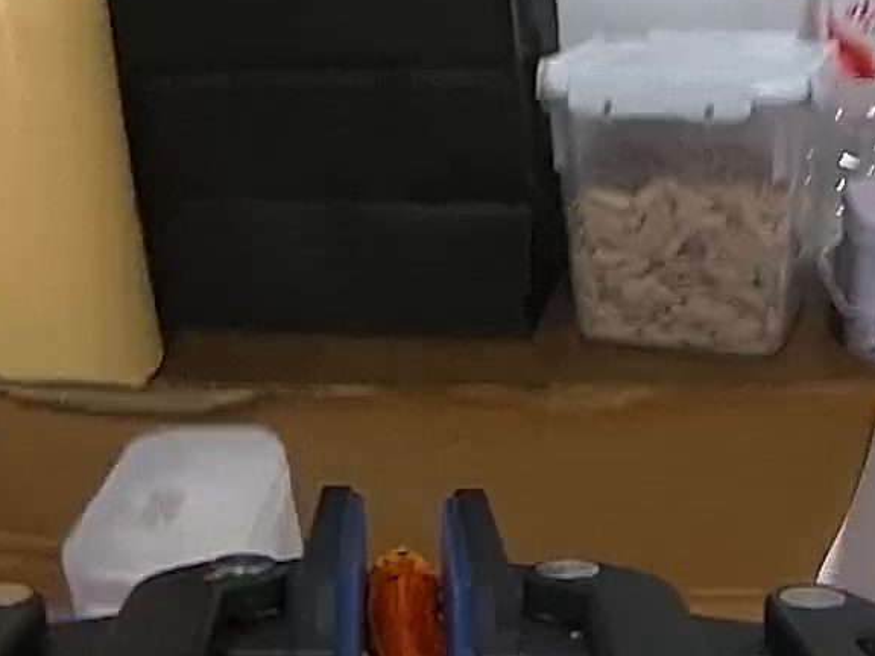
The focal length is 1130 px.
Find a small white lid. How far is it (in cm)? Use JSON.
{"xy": [664, 75], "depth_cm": 45.2}
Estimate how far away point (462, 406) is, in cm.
31.9
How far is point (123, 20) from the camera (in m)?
0.56
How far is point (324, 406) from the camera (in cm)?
33.0
